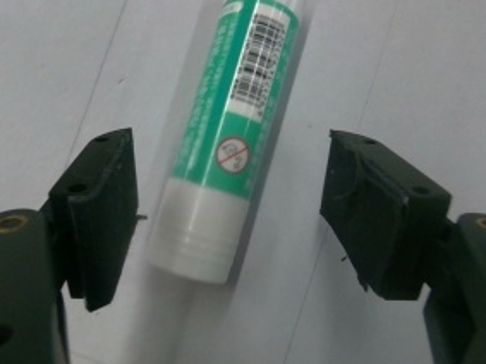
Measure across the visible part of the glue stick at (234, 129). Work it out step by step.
Real span ≈ 2.3 cm
Edge pixels: (191, 117), (267, 139)
Apparent span = √((267 - 191)² + (139 - 117)²) = 79 px
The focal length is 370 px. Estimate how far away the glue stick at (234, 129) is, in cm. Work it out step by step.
Depth = focal length · real span / apparent span = 370 · 2.3 / 79 = 10.8 cm
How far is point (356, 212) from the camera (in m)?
0.087
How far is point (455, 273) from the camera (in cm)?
6.5
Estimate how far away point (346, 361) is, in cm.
12.1
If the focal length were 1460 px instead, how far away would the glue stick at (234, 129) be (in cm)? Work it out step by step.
Depth = focal length · real span / apparent span = 1460 · 2.3 / 79 = 42.5 cm
